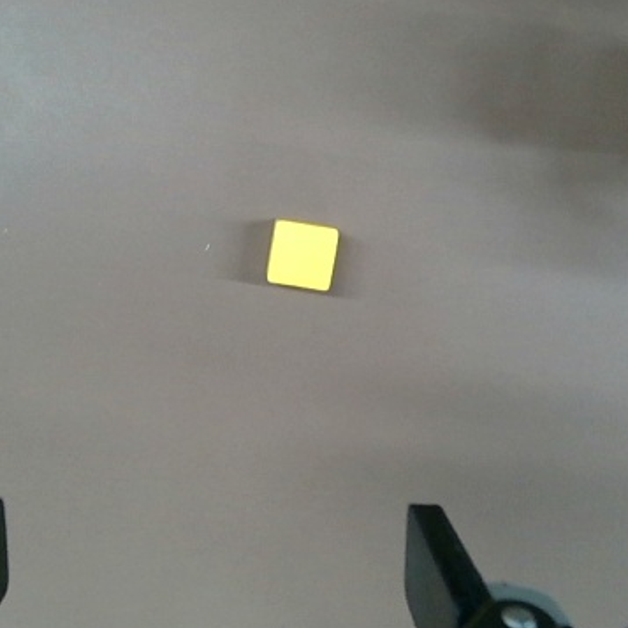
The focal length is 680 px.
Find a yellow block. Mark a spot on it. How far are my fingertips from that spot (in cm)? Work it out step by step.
Where the fingertips would meet: at (212, 521), depth ≈ 16.4 cm
Yellow block: at (301, 254), depth ≈ 53.6 cm
Forward = object depth − fingertip depth = 53.6 − 16.4 = 37.2 cm
Right of the fingertips ≈ 4.5 cm
Down from the fingertips ≈ -7.5 cm
Straight-line distance = √(forward² + right² + down²) = √(37.2² + 4.5² + (-7.5)²) = 38.2 cm
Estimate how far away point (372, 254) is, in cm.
58.7
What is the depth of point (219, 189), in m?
0.581
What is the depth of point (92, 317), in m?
0.592
